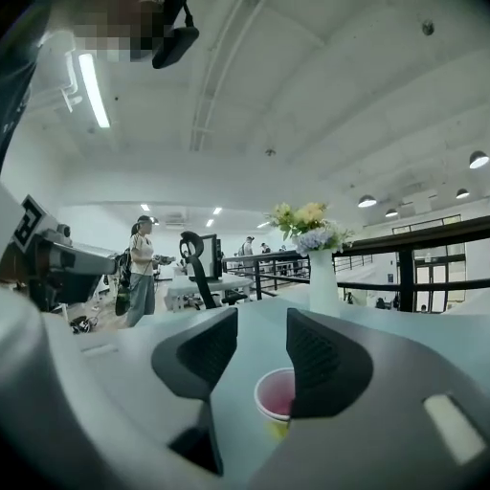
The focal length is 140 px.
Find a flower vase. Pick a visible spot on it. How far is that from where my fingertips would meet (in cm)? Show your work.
Where the fingertips would meet: at (255, 308), depth ≈ 10.7 cm
Flower vase: at (323, 284), depth ≈ 40.8 cm
Forward = object depth − fingertip depth = 40.8 − 10.7 = 30.1 cm
Right of the fingertips ≈ 18.6 cm
Down from the fingertips ≈ 8.0 cm
Straight-line distance = √(forward² + right² + down²) = √(30.1² + 18.6² + 8.0²) = 36.3 cm
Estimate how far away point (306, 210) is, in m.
0.431
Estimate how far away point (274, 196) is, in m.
3.768
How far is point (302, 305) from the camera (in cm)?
60.2
